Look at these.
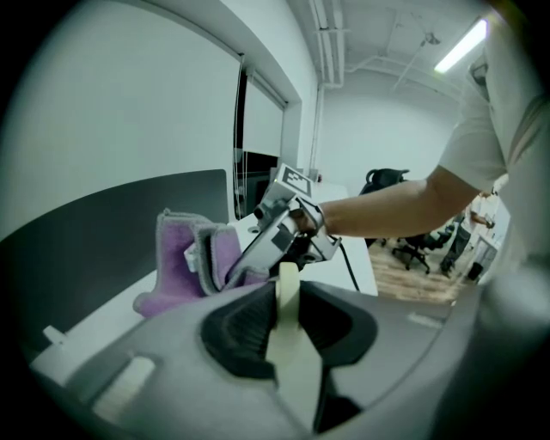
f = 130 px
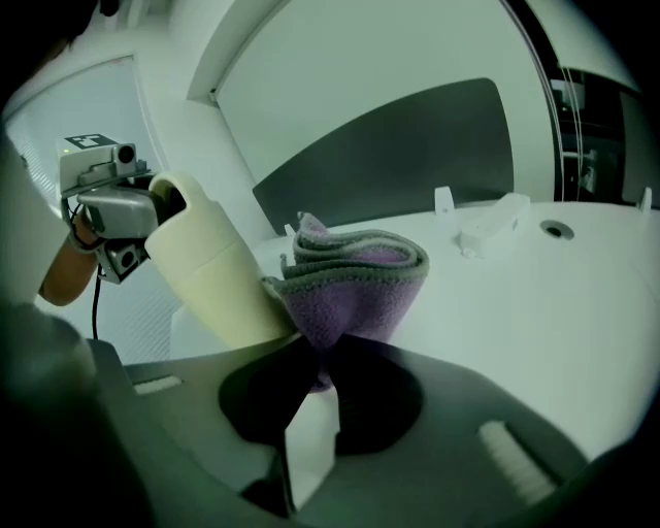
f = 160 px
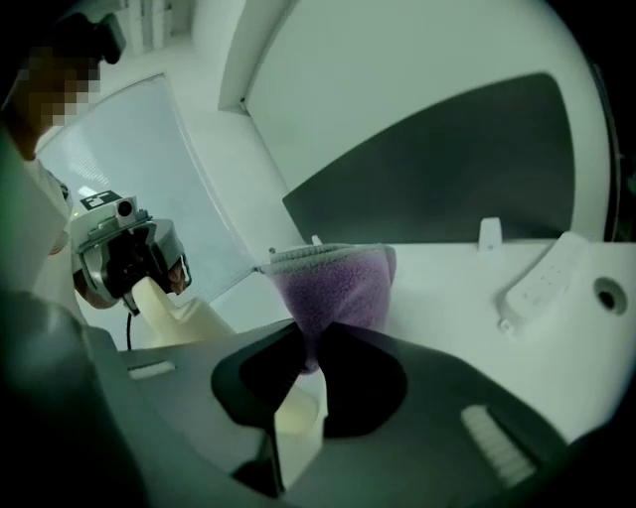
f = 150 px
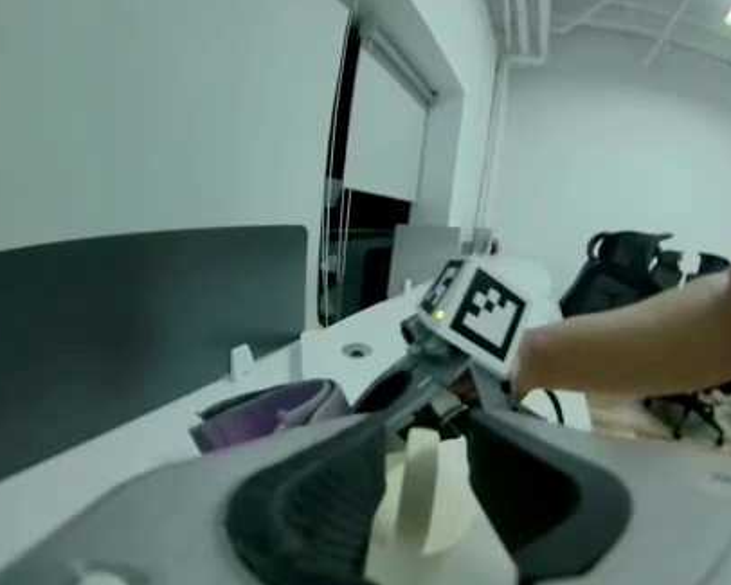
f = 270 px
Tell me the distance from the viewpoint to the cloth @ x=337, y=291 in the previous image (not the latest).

roughly 94 millimetres

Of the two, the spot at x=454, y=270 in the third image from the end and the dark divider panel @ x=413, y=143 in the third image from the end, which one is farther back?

the dark divider panel @ x=413, y=143 in the third image from the end

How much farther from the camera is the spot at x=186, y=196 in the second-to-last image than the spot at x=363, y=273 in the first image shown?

296 millimetres

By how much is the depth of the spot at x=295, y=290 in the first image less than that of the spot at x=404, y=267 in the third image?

197 millimetres

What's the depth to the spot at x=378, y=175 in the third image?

roughly 296 millimetres

